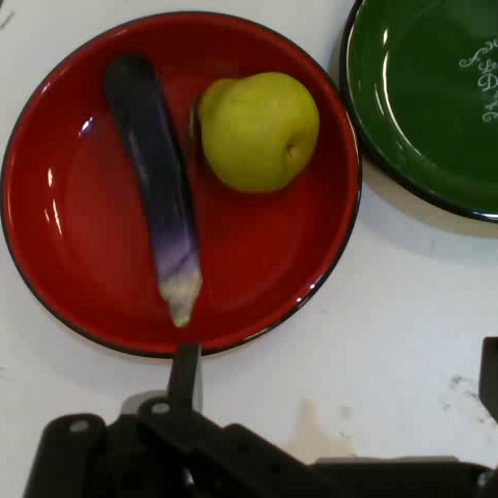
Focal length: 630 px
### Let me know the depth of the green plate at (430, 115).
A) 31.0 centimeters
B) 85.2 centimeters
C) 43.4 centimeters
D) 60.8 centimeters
C

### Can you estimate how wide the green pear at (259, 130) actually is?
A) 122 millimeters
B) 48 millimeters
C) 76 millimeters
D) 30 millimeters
C

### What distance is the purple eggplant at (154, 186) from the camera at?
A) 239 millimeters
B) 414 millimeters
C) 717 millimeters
B

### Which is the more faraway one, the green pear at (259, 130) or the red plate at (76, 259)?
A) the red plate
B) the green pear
A

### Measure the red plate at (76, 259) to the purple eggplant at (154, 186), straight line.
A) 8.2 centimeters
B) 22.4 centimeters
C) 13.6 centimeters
A

